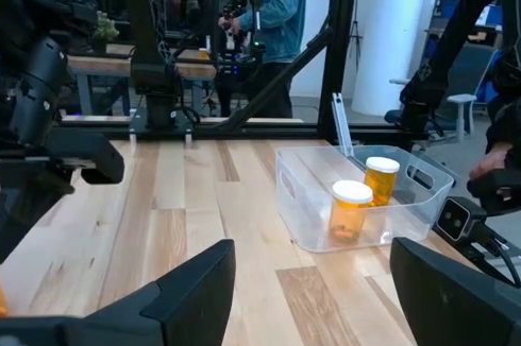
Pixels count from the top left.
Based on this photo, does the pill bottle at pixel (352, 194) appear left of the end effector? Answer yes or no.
No
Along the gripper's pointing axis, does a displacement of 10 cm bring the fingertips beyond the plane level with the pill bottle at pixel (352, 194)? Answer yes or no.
No
